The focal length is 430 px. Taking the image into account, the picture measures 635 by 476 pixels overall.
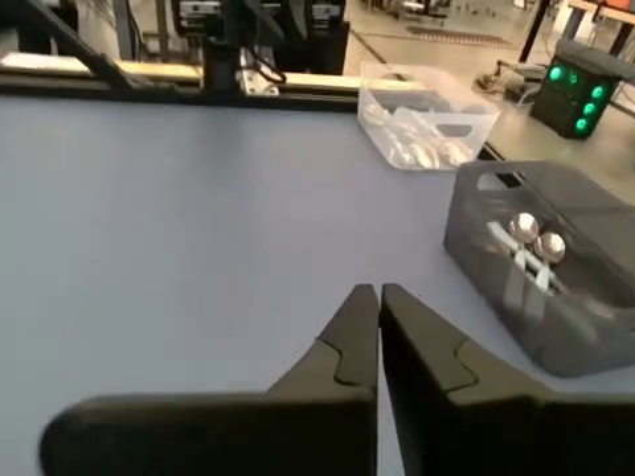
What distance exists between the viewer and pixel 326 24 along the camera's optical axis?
1.599ft

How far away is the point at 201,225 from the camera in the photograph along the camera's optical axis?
42.3 cm

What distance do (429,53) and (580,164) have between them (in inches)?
83.06

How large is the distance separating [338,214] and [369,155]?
0.160 metres

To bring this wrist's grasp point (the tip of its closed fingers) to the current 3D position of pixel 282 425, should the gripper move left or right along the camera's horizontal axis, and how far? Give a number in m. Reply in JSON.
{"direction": "left", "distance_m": 0.017}

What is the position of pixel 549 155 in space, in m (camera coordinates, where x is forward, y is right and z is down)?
(2.816, 1.548, -0.551)

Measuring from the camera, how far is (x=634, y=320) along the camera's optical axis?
0.894ft

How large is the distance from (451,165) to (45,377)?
19.34 inches

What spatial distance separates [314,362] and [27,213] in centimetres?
43.7

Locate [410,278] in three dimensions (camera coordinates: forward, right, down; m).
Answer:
(0.397, 0.086, 0.037)

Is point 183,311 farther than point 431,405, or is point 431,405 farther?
point 183,311

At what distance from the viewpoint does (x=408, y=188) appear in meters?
0.526

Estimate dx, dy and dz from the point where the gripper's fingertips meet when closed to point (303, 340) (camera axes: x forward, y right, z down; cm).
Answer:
(21.7, -2.4, 5.8)

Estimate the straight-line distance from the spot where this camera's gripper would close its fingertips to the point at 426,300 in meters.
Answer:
0.281

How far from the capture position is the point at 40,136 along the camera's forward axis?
0.527m

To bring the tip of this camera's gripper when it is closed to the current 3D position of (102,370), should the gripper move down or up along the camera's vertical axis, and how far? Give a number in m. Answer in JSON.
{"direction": "down", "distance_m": 0.069}

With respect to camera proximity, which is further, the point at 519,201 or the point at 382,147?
the point at 382,147

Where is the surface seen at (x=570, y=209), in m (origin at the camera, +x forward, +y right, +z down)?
(0.433, 0.261, -0.029)

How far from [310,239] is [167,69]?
475 mm

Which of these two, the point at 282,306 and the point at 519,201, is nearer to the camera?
the point at 282,306

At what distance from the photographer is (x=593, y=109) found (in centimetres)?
296.8

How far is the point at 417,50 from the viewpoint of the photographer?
429.5 cm

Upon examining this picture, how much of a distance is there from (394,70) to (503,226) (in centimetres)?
34.4

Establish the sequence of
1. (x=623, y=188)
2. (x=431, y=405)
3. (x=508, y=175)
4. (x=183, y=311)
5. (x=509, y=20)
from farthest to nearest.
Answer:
(x=509, y=20) → (x=623, y=188) → (x=508, y=175) → (x=183, y=311) → (x=431, y=405)

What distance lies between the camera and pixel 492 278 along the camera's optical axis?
1.224 ft

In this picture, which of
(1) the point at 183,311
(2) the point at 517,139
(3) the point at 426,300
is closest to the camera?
(1) the point at 183,311

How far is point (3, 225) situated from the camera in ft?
1.285
